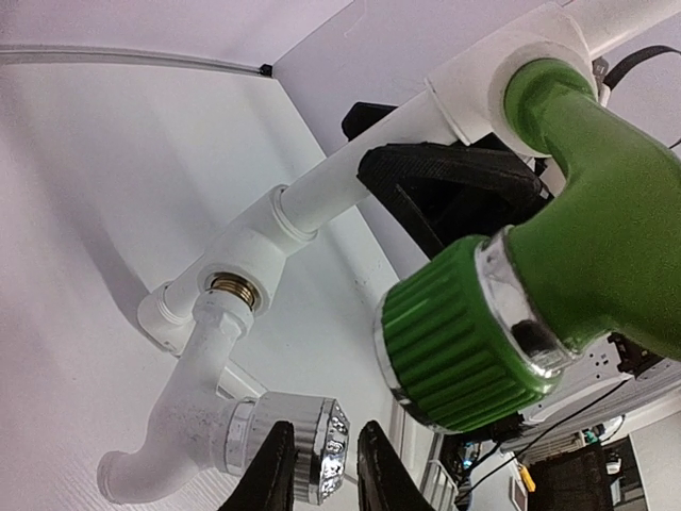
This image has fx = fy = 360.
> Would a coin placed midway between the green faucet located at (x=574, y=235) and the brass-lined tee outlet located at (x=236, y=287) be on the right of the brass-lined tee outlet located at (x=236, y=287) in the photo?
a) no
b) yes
b)
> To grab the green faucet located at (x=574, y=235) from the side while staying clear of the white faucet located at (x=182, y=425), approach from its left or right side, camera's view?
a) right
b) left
a)
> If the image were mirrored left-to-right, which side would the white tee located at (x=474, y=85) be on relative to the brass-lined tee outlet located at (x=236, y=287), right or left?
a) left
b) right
a)
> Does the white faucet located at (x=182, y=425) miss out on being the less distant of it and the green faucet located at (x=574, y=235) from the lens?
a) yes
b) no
a)
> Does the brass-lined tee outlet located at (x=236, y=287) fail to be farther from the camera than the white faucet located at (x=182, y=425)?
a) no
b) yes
a)
